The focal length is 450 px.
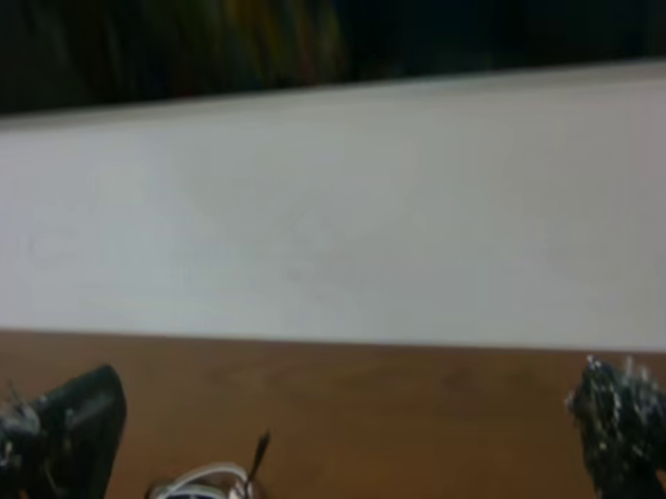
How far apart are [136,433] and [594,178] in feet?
2.151

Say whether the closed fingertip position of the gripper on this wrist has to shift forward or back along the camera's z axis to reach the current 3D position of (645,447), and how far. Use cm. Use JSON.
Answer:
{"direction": "back", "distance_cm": 2.1}

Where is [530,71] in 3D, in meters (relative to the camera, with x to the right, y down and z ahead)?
(0.256, -0.230, 0.573)

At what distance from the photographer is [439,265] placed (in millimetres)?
643

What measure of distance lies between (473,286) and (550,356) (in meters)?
0.146

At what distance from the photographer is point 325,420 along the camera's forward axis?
1.796 feet

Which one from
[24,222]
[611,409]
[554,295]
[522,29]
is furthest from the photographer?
[24,222]

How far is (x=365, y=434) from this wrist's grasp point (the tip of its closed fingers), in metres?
0.460

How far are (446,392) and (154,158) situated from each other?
0.537m

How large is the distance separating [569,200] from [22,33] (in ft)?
2.740

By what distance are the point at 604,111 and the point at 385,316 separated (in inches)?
15.65

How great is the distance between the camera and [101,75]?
68.6 cm

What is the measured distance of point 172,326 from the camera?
2.537ft

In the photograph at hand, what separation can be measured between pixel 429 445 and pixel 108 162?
61.3 centimetres

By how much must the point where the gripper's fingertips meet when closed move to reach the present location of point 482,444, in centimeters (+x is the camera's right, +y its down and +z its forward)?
(16.2, 17.8, 39.2)

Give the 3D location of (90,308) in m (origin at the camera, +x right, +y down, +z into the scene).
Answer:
(-0.428, 0.104, 0.799)

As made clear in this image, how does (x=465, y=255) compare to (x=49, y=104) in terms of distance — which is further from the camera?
(x=49, y=104)

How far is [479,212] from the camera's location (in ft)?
1.996

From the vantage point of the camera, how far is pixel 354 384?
61.0 centimetres

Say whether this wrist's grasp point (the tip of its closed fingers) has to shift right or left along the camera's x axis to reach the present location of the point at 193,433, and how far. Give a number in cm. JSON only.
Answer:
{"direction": "left", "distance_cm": 17.0}

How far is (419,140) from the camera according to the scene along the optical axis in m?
0.596

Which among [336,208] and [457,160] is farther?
[336,208]

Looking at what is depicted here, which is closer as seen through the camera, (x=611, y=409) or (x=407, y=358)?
(x=611, y=409)

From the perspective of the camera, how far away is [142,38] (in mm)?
656

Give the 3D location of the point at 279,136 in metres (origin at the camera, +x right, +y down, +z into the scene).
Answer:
(-0.075, -0.159, 0.634)

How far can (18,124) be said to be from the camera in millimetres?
718

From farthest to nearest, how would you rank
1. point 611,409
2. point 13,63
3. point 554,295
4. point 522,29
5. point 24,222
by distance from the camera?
point 24,222 → point 13,63 → point 554,295 → point 522,29 → point 611,409
